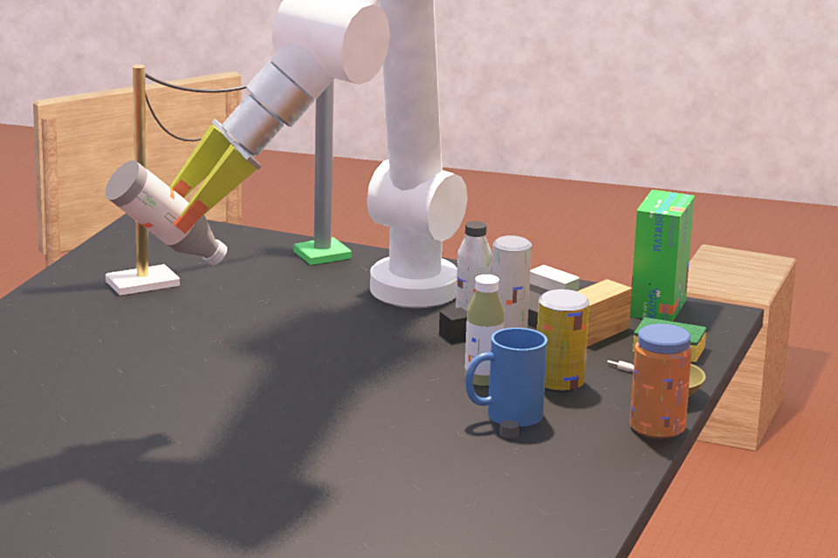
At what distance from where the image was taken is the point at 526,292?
305.5cm

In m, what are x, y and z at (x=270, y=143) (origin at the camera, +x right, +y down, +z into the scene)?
(-0.434, -0.396, 6.465)

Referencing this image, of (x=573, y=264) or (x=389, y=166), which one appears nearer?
(x=389, y=166)

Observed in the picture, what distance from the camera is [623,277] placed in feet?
18.43

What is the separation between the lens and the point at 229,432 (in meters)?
2.77

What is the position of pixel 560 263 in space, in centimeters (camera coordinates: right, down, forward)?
(36.5, -3.9, 569.6)

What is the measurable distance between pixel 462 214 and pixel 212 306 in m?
0.38

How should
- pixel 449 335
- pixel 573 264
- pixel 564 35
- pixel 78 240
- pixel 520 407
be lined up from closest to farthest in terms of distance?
1. pixel 520 407
2. pixel 449 335
3. pixel 78 240
4. pixel 573 264
5. pixel 564 35

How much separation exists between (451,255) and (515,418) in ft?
9.63

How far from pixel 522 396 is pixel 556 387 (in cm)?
12.1

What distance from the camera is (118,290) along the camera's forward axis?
3.17m

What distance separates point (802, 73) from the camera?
605.3cm

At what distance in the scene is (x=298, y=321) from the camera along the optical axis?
3103 millimetres

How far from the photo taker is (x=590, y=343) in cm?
305.3

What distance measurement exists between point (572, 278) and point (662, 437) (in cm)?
49.6

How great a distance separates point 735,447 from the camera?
472.6 centimetres

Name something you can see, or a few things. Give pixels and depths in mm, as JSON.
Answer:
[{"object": "mug", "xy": [513, 376], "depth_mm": 2783}, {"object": "bottle", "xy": [483, 324], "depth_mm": 2889}]

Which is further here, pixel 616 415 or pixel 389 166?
pixel 389 166
